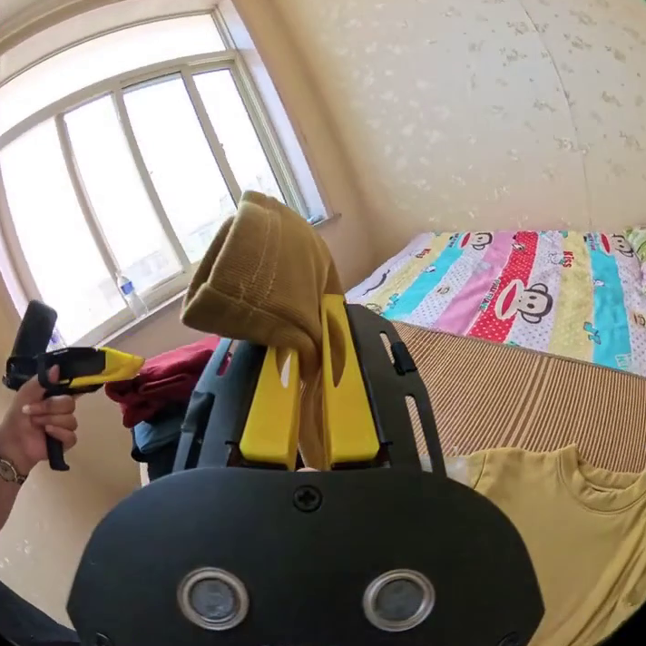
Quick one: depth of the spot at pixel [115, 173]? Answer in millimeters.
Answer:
Looking through the camera, the spot at pixel [115, 173] is about 945 millimeters away.
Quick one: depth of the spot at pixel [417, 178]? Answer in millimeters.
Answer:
The spot at pixel [417, 178] is at a depth of 1246 millimeters.
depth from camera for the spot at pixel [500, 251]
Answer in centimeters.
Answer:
The depth of the spot at pixel [500, 251] is 92.1 centimeters.
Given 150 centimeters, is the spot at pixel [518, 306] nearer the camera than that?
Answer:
yes
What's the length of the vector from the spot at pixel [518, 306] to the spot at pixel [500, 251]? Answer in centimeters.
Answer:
The estimated distance from the spot at pixel [500, 251] to the spot at pixel [518, 306] is 42.5 centimeters.
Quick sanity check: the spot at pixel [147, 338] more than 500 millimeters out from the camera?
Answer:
yes
